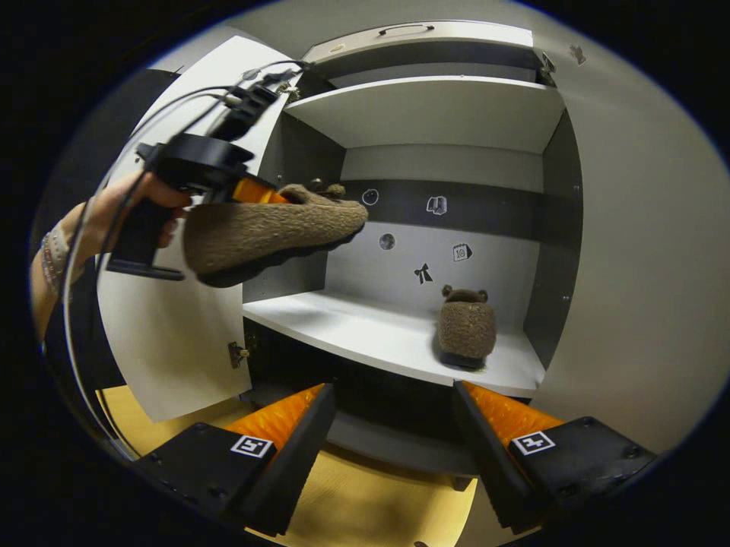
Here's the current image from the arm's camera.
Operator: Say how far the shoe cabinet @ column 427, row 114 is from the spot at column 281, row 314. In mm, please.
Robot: approx 502 mm
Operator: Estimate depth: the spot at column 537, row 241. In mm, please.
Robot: It's 399 mm away.
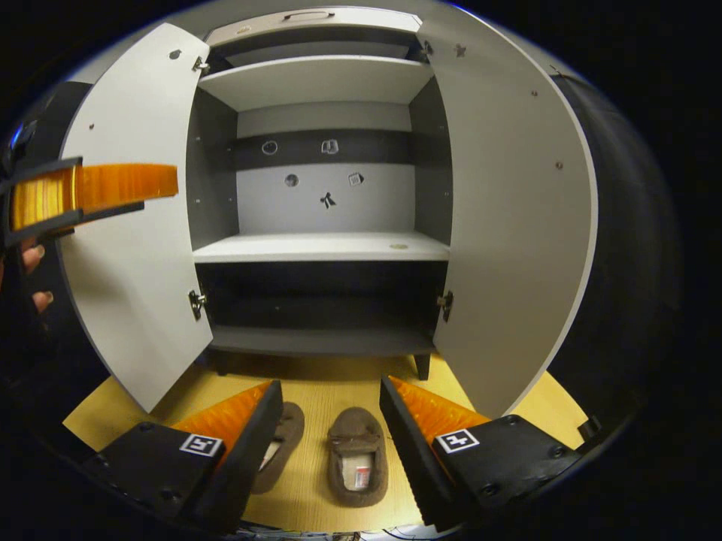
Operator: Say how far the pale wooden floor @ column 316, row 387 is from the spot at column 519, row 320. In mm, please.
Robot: approx 432 mm
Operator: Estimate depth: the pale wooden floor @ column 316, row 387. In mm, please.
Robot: It's 464 mm away.
